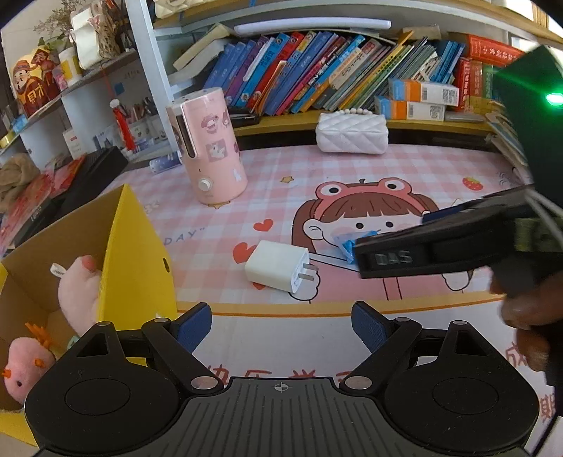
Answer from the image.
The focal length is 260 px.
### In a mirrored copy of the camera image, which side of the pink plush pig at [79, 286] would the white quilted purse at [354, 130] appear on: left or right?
left

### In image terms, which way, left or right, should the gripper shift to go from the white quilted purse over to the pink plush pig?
left

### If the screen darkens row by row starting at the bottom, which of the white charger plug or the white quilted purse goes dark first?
the white charger plug

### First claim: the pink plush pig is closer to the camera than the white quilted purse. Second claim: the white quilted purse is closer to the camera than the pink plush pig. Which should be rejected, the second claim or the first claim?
the second claim

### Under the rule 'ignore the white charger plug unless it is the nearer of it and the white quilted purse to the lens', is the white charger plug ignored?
no

